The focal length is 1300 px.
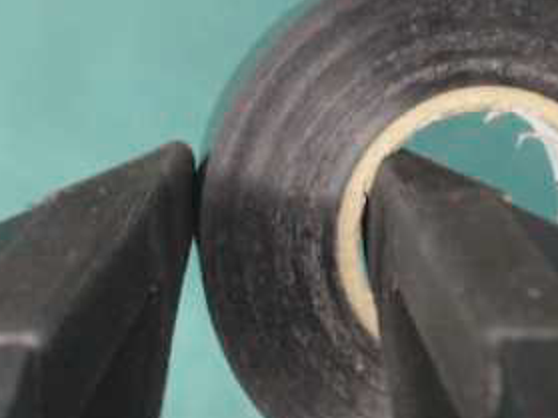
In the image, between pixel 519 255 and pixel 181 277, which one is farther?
pixel 181 277

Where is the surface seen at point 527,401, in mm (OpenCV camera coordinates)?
(15, 12, 80)

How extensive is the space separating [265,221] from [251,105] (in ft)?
0.044

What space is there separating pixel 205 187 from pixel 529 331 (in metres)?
0.066

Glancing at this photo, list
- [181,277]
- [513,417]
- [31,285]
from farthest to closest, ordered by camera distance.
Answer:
[181,277], [31,285], [513,417]

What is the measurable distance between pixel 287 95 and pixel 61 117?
71 mm

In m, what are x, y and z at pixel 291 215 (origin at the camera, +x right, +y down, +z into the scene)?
(0.001, 0.001, 0.150)

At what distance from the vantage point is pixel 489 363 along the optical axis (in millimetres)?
85

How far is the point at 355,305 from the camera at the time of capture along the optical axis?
0.500 ft

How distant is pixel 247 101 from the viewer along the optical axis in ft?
0.487

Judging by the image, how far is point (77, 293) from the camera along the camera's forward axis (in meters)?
0.099

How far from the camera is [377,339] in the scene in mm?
153

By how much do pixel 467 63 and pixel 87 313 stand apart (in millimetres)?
68

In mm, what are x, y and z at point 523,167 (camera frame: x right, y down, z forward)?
(42, -7, 226)

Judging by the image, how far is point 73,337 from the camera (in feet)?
0.314

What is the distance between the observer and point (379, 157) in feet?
0.497

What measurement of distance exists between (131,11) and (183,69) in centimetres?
1.3

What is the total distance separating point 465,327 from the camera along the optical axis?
0.304 ft

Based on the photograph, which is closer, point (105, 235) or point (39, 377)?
point (39, 377)

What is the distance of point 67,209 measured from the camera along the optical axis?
0.122 metres

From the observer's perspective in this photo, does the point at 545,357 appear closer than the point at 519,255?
Yes

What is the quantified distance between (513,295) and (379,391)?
0.196 ft

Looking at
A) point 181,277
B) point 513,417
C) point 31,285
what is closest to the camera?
point 513,417
